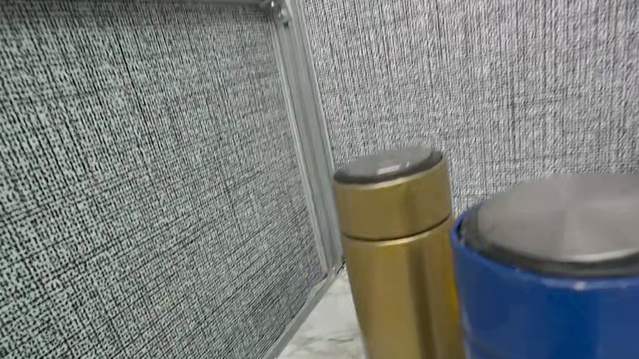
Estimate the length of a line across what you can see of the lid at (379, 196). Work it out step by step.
Physical size: about 5.7 cm
Opposite edges: (336, 204), (449, 184)
Apparent size = sqrt((449 - 336)^2 + (204 - 184)^2) = 115 px
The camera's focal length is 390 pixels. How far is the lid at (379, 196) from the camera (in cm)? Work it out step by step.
Depth = focal length * physical size / apparent size = 390 * 5.7 / 115 = 19.3 cm
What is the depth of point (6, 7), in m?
0.282
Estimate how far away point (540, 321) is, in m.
0.091
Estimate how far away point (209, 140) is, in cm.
46.5
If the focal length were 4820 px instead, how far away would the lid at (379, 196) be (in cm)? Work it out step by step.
Depth = focal length * physical size / apparent size = 4820 * 5.7 / 115 = 238.9 cm
